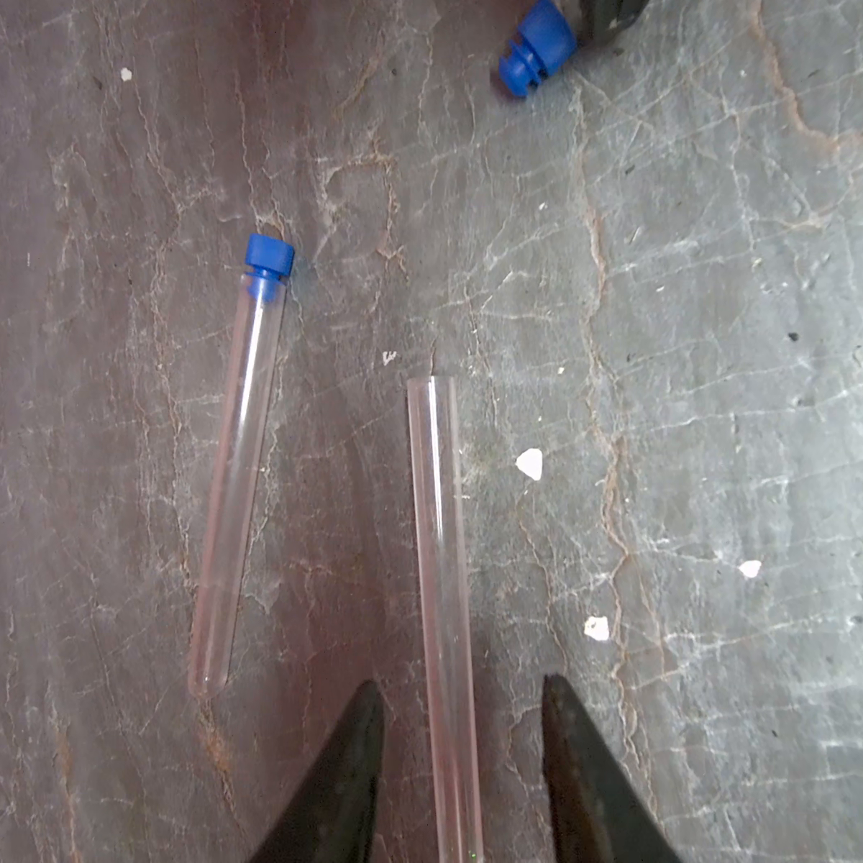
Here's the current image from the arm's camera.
(1) Is 5 inches more than the distance from the fingertips to the unstoppered test tube @ 443,559?
A. Yes B. No
Solution: A.
